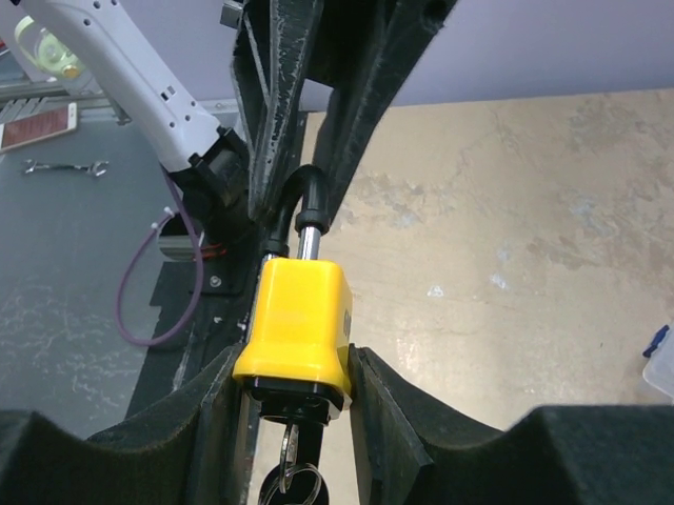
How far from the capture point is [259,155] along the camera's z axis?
0.511 ft

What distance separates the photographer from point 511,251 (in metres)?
0.55

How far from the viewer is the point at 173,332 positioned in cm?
42.7

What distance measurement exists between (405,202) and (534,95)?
0.30m

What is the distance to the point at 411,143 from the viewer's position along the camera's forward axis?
2.211ft

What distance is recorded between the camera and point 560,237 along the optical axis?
21.64 inches

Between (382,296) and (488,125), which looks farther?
(488,125)

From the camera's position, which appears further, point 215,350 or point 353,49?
point 215,350

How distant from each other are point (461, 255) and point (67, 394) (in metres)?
0.48

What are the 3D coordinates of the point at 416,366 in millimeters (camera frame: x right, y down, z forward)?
(81, 118, 475)

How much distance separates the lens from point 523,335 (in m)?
0.48

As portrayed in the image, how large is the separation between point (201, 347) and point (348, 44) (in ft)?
1.38

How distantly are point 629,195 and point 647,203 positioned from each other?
21 mm

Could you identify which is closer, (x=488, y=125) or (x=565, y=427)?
(x=565, y=427)

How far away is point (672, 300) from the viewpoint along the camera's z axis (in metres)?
0.49

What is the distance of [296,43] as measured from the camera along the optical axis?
0.14 metres

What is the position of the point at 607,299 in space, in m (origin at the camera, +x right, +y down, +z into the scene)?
(0.283, 0.049, 0.497)

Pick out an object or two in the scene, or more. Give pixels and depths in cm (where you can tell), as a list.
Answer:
- black shackle [299,200]
- key [289,463]: 11.3 cm
